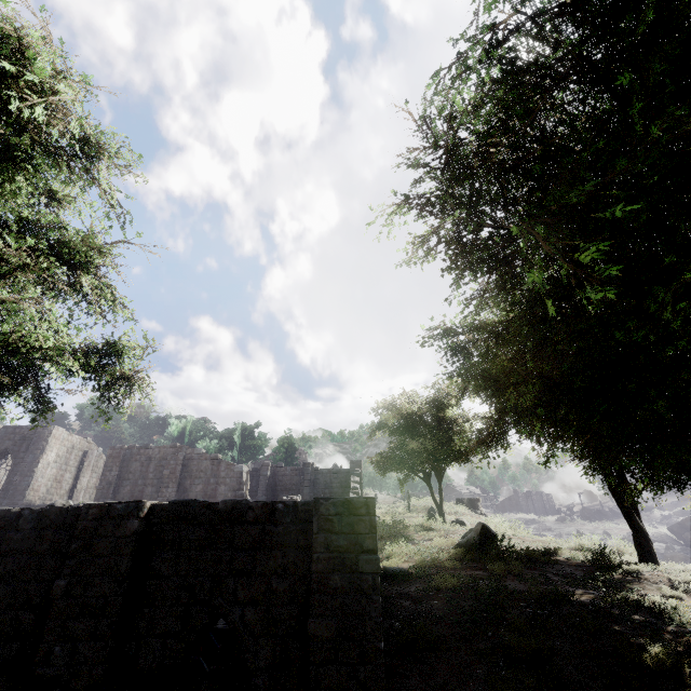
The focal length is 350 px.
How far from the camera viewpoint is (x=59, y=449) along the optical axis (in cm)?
2944

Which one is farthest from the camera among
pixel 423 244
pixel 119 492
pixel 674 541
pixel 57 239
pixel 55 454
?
pixel 674 541

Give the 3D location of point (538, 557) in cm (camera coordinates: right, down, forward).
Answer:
(700, 771, 1255)

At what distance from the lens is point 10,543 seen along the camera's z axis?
7457 millimetres

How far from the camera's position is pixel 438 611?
8727 millimetres

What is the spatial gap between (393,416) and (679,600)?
592 inches

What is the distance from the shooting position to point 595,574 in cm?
1084

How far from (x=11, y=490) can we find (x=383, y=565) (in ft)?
97.8

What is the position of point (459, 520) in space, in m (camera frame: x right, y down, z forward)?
(7.85, 12.08, 23.80)

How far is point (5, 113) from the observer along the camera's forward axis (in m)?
4.89

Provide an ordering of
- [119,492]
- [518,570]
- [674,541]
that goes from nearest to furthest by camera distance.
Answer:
[518,570]
[119,492]
[674,541]

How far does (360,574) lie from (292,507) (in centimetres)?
191

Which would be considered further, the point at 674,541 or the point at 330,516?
the point at 674,541

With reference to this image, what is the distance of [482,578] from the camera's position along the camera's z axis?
1059cm

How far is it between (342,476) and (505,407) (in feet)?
105

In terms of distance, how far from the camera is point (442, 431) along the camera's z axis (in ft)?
81.1

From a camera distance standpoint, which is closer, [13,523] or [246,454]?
[13,523]

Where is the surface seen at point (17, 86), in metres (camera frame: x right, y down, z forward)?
(-4.48, -3.53, 4.72)

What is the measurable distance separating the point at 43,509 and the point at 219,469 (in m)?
20.8

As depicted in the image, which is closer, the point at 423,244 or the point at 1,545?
the point at 423,244

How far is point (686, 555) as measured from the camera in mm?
34656

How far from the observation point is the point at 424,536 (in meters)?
18.2

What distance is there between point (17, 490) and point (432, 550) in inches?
1213
